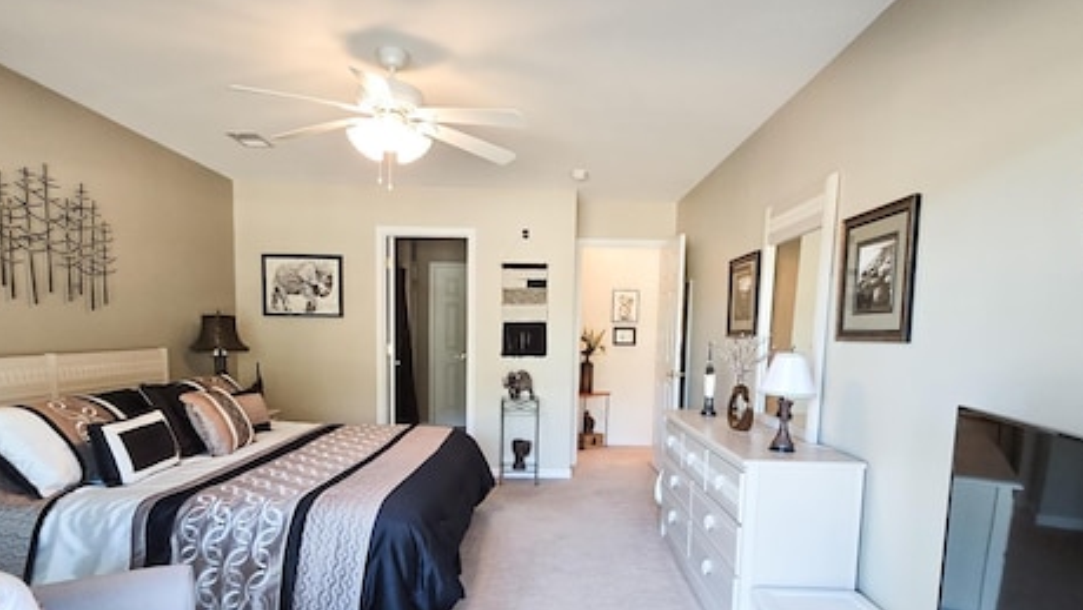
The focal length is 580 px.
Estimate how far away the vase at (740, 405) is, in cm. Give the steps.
Edge pixels: (740, 383), (740, 431)
True size ≈ 24.3 cm
Size in pixels = 431 - 383 = 48 px
Depth = focal length × true size / size in pixels = 580 × 24.3 / 48 = 293.6 cm
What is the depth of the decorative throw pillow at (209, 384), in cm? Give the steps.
Edge pixels: (182, 379), (243, 389)
True size ≈ 38.7 cm
Size in pixels = √((243 - 182)² + (389 - 379)²) = 62 px
Depth = focal length × true size / size in pixels = 580 × 38.7 / 62 = 362.0 cm
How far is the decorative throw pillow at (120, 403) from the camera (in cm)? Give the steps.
Edge pixels: (87, 397), (153, 410)
True size ≈ 33.5 cm
Size in pixels = √((153 - 87)² + (410 - 397)²) = 67 px
Depth = focal length × true size / size in pixels = 580 × 33.5 / 67 = 290.0 cm
